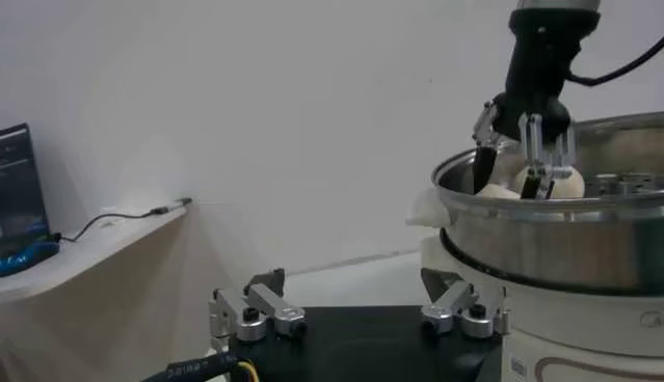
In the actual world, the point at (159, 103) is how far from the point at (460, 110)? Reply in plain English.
The distance separating the point at (159, 103) and the point at (460, 110) is roughly 0.599 m.
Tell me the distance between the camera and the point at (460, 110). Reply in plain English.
Measured from the camera, the point at (460, 110) is 0.631 m away.
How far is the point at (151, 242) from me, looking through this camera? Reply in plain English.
From the lens, the point at (151, 242) is about 0.782 m away.
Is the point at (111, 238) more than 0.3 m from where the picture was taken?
yes
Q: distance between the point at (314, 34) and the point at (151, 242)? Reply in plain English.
As the crow flies, the point at (314, 34) to the point at (151, 242) is 0.578 m.
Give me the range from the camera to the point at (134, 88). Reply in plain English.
The camera sees the point at (134, 88) at a depth of 0.702 m.
